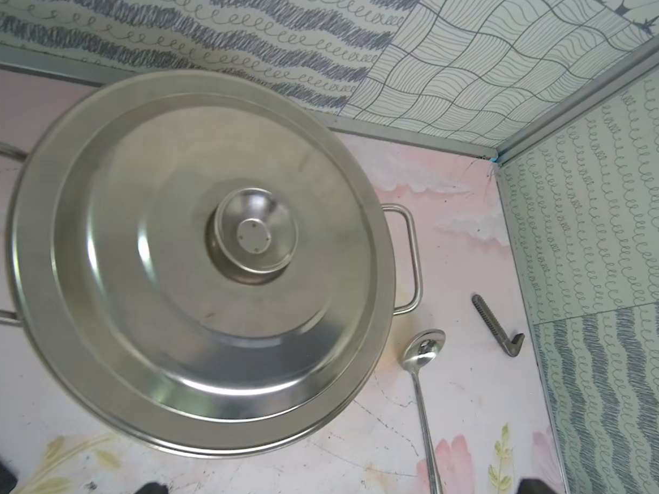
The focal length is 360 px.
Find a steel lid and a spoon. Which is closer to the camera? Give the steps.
Steel lid: at (200, 245), depth ≈ 23.7 cm
Spoon: at (426, 344), depth ≈ 49.5 cm
Depths: 23.7 < 49.5
Closer: steel lid
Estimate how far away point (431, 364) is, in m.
0.542
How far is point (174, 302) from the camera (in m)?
0.221
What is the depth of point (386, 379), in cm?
50.0
